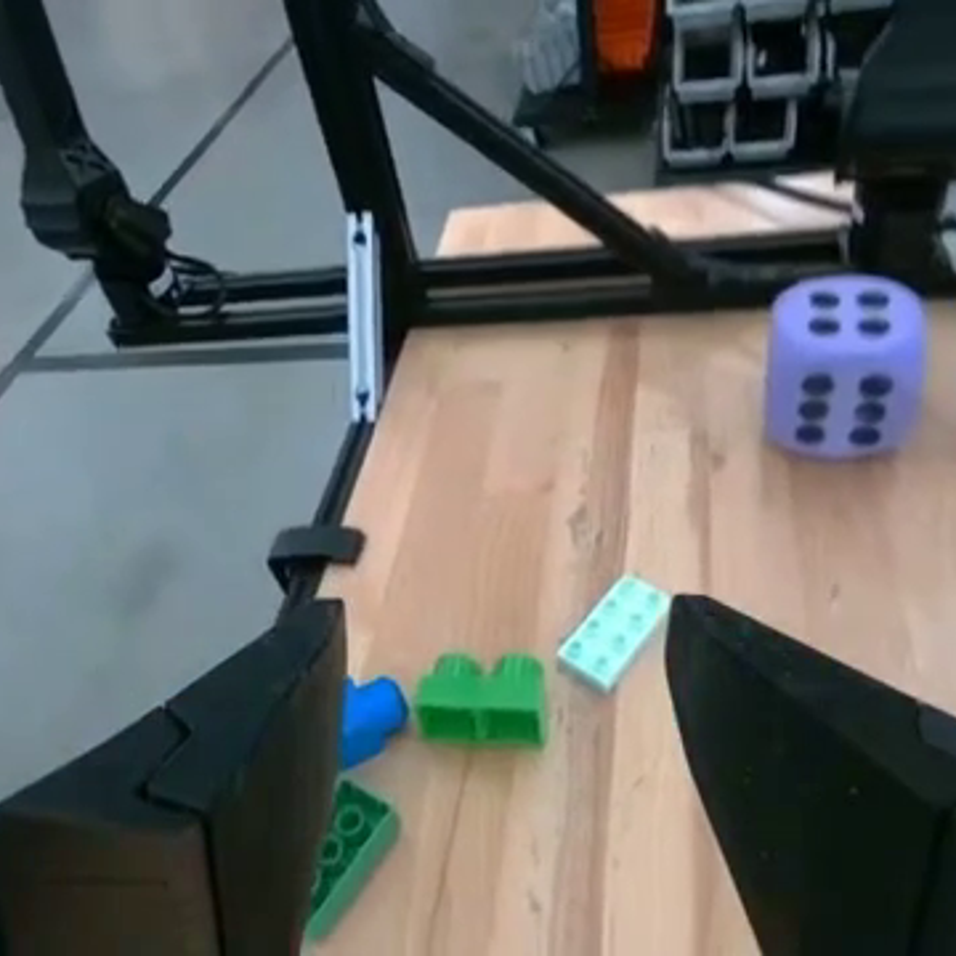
The lateral correction needed for the small blue brick at (373, 718) is to the left.
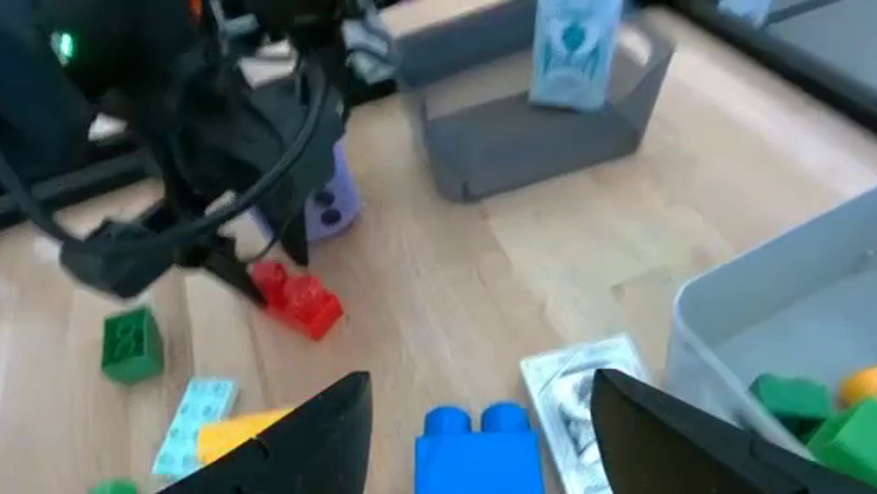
The lateral correction needed for the green brick at (132, 353) is to the left.
